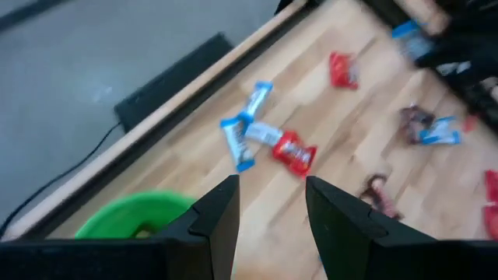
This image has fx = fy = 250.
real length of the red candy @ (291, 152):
7.3 cm
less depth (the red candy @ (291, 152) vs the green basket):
The green basket
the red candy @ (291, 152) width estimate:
5.0 cm
